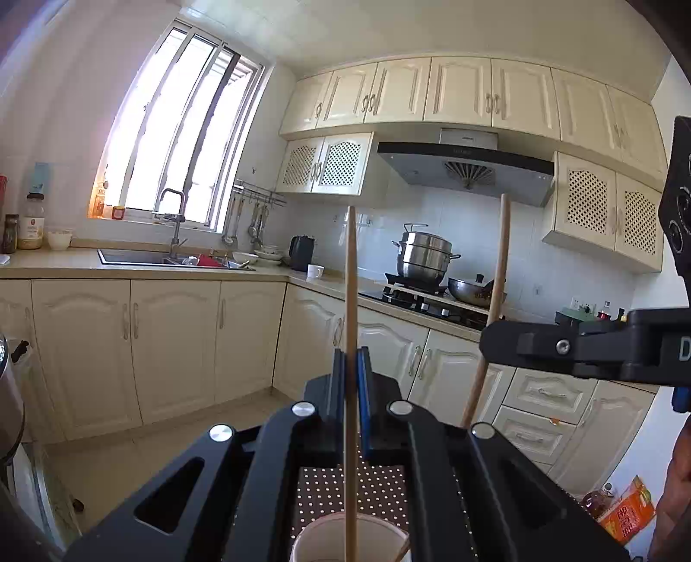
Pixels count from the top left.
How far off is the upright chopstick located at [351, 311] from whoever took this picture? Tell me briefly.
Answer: Somewhere near 0.14 metres.
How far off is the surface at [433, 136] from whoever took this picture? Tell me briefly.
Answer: Somewhere near 1.30 metres.
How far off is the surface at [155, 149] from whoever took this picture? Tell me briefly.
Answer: Somewhere near 1.11 metres.
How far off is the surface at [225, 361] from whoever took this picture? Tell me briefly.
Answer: Somewhere near 1.20 metres.
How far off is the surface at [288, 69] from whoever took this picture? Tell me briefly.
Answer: Somewhere near 1.57 metres.
